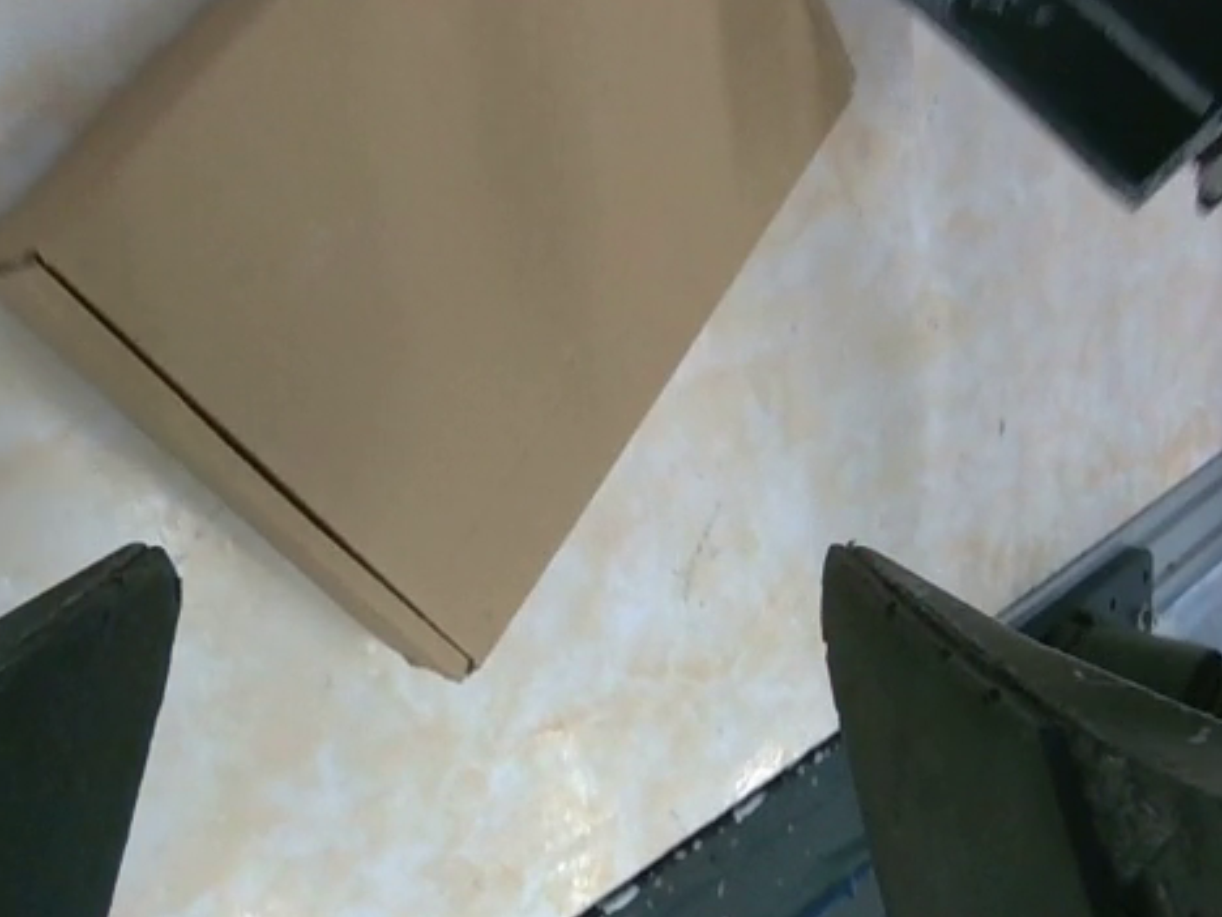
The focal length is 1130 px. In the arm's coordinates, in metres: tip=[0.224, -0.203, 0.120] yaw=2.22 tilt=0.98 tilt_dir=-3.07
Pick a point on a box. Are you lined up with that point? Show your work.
Box: pixel (379, 244)
Spot straight below the gripper: (233, 498)
Offset right in the picture ≈ 0.030 m
Offset up in the picture ≈ 0.048 m
Picture right, in the arm's axes = (cos(yaw), sin(yaw)) = (cos(2.22), sin(2.22)) = (-0.605, 0.797)
Picture up, in the arm's axes = (-sin(yaw), cos(yaw)) = (-0.797, -0.605)
Move = offset right × picture right + offset up × picture up = 0.030 × (-0.605, 0.797) + 0.048 × (-0.797, -0.605) = (-0.056, -0.005) m
Target = tip + move = (0.224, -0.203) + (-0.056, -0.005) = (0.168, -0.208) m
Length of the move = √((-0.056)² + (-0.005)²) = 0.056 m
Lined up (within 0.02 m)? 0.056 ≥ 0.02, so no
